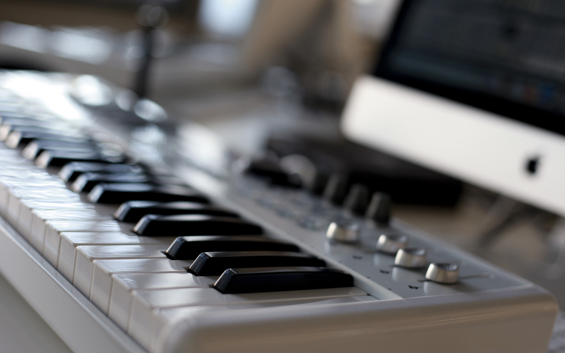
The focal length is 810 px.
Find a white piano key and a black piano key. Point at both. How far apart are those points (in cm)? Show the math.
White piano key: at (214, 299), depth: about 38.7 cm
Black piano key: at (281, 279), depth: about 41.9 cm
Difference across the image: about 3.2 cm
Depth difference = 41.9 - 38.7 = 3.2 cm
Total distance = sqrt(difference across the image^2 + depth difference^2) = sqrt(3.2^2 + 3.2^2) = 4.5 cm
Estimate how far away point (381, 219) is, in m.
0.58
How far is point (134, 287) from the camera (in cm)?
38.0
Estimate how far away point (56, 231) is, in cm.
43.7
